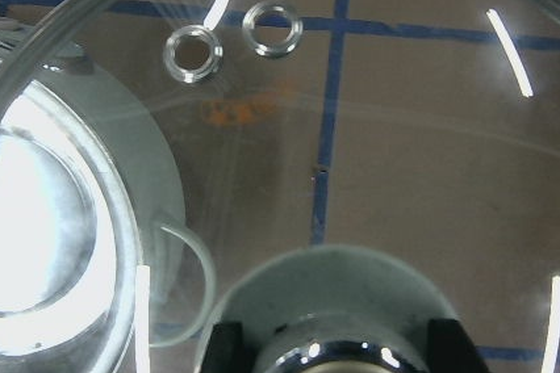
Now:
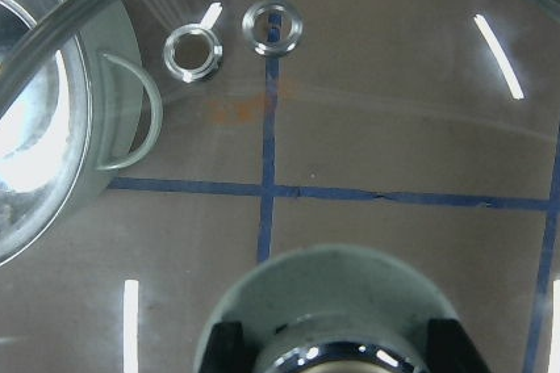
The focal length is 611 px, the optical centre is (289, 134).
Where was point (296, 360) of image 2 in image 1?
moved
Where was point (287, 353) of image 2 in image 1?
moved
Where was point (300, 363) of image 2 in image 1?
moved
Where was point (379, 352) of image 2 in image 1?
moved
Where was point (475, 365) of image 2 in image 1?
on the gripper
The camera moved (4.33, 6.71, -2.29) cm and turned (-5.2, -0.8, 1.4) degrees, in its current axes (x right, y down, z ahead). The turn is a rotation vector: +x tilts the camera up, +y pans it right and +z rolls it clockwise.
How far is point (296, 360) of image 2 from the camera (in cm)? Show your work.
Match in image 1: it moved, so can't triangulate
Depth ~ 12.7 cm
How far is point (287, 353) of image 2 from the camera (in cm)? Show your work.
Match in image 1: it moved, so can't triangulate
Depth ~ 12.9 cm
